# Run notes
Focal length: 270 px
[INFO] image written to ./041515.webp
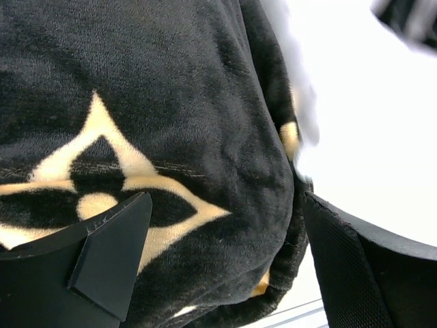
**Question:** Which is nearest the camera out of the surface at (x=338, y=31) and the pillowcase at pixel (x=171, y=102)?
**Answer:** pillowcase at pixel (x=171, y=102)

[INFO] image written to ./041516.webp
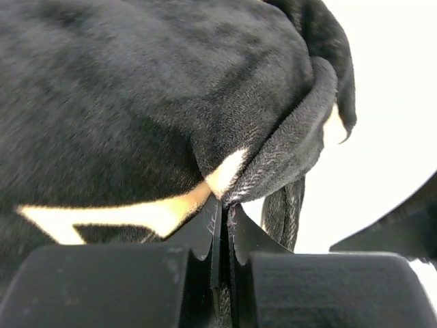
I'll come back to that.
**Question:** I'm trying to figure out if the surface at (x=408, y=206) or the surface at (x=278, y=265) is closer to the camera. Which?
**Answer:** surface at (x=278, y=265)

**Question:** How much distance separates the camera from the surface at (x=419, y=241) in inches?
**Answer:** 7.8

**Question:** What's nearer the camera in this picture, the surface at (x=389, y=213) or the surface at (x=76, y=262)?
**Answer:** surface at (x=76, y=262)

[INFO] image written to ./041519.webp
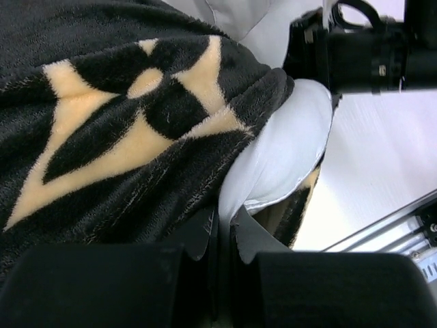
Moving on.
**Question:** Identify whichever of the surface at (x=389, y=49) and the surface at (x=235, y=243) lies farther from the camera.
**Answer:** surface at (x=389, y=49)

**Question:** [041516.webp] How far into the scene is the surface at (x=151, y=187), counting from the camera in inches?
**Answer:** 5.6

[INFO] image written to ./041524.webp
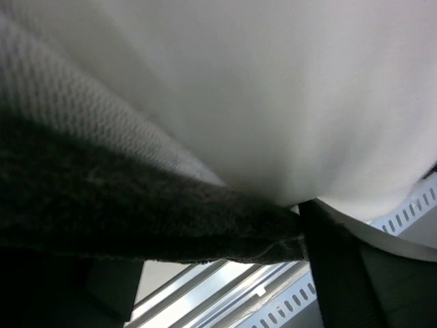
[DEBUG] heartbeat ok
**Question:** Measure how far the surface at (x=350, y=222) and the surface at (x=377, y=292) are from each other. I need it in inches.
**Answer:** 1.2

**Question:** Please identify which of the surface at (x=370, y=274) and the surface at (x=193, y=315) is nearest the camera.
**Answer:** surface at (x=370, y=274)

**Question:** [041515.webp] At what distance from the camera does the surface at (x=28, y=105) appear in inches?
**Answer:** 5.7

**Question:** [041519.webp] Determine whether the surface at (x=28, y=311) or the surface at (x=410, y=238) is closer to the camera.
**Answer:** surface at (x=28, y=311)

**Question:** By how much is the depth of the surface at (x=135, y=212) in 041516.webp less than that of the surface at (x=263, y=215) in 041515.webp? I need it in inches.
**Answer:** 3.1

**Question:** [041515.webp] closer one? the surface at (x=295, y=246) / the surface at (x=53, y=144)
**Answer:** surface at (x=53, y=144)

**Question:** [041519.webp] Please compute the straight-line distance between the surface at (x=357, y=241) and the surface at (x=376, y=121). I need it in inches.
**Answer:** 7.7

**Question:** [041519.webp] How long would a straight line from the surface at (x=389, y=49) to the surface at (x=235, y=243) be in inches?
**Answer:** 8.8

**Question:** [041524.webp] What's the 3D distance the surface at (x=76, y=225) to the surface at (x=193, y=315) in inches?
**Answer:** 10.0

